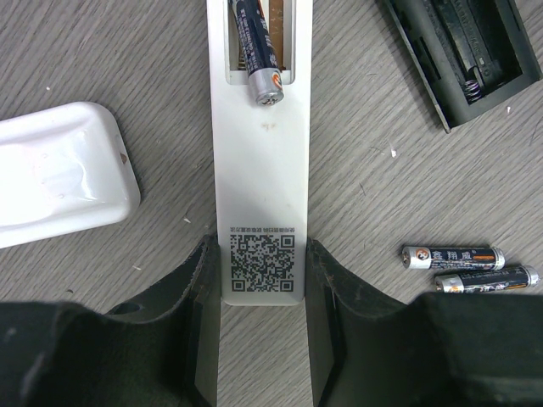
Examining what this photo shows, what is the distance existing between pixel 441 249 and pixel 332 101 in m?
0.081

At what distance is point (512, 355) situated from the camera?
0.031 meters

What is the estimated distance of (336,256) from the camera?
15.4 cm

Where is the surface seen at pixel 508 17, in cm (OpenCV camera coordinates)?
(8.6, -6.8, 11.9)

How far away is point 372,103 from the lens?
0.136 meters

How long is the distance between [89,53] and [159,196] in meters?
0.063

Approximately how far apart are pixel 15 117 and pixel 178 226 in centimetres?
7.5

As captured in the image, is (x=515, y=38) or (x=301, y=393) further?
(x=301, y=393)

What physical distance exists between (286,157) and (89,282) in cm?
11.4

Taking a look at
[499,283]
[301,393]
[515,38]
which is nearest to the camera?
[515,38]

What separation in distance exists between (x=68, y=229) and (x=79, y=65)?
0.067 metres

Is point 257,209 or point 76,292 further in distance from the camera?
point 76,292

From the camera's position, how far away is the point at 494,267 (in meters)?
0.146

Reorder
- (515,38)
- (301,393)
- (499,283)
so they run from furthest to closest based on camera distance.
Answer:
1. (301,393)
2. (499,283)
3. (515,38)

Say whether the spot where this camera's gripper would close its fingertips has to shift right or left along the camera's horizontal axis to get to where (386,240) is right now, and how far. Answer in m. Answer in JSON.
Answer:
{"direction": "right", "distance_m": 0.055}

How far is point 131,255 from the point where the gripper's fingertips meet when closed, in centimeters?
6.3

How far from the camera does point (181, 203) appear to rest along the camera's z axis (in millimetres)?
148

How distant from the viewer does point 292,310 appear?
162mm

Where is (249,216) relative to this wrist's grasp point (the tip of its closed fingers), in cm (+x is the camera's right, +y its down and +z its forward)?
(-0.5, -1.4, -2.3)

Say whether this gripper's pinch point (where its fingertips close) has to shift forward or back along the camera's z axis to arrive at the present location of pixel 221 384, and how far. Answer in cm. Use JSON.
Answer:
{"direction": "forward", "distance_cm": 2.4}

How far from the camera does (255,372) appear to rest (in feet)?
0.563

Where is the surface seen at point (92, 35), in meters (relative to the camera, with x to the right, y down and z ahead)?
(-0.071, -0.067, 0.130)

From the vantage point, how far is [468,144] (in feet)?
0.460

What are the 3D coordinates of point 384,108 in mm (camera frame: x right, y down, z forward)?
(46, -40, 137)

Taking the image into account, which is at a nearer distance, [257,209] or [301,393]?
[257,209]

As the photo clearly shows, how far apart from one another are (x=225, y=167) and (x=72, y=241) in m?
0.087

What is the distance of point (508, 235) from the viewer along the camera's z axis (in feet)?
0.494
